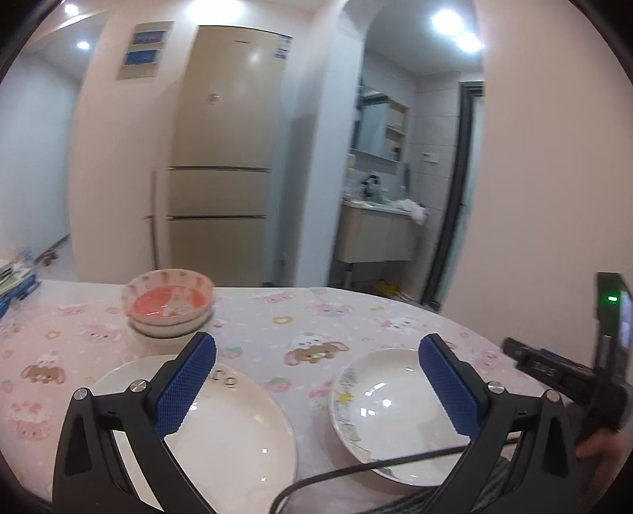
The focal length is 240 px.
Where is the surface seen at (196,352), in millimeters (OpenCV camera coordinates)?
(-48, 36, 86)

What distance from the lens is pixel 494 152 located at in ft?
1.429

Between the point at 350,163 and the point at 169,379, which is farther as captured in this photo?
the point at 350,163

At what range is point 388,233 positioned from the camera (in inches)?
68.95

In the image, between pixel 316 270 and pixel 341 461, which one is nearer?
pixel 341 461

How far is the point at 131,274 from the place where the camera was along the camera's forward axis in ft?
4.558

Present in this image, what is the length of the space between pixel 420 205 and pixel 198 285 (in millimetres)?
1990

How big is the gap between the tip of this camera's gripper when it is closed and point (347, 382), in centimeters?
16.5

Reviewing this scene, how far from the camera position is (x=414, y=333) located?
1.329 ft

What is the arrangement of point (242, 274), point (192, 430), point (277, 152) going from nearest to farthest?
point (192, 430) → point (242, 274) → point (277, 152)

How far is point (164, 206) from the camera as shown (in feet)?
3.898

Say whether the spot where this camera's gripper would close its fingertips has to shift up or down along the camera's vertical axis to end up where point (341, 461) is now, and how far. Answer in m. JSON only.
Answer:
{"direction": "down", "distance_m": 0.152}

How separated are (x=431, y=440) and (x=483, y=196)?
1.819 ft

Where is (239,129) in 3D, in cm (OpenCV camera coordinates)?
(-36.6, -64.8, 100.6)

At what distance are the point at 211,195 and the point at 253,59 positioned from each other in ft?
2.466

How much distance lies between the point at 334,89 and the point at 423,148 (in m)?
1.187

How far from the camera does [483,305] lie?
50.5cm

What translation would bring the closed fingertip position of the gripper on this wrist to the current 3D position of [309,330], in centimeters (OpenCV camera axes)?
(-0.9, 7.1, 25.0)

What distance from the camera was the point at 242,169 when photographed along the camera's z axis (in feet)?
3.587

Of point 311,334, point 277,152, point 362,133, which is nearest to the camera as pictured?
point 311,334

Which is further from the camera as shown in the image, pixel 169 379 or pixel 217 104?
pixel 217 104

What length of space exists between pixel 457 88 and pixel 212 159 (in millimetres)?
2110

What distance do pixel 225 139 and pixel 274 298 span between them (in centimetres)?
92.1

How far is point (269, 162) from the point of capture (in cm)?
113.9

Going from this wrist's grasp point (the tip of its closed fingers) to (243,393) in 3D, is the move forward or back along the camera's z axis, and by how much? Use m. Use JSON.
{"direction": "forward", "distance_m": 0.073}

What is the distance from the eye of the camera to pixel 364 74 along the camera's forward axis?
63.08 inches

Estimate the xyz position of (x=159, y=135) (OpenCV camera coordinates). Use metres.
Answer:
(-1.007, -0.835, 1.175)
